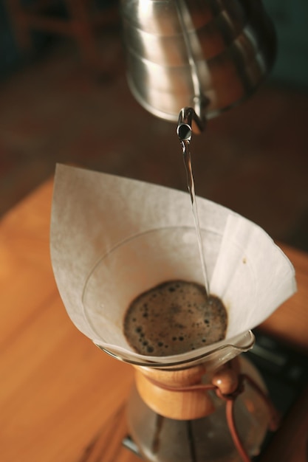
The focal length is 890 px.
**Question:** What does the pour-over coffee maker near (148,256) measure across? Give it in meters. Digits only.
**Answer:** 0.151

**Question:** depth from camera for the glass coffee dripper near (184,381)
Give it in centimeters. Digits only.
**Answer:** 60.6

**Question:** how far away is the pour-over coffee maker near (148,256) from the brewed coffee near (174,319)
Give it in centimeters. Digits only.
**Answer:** 5.9

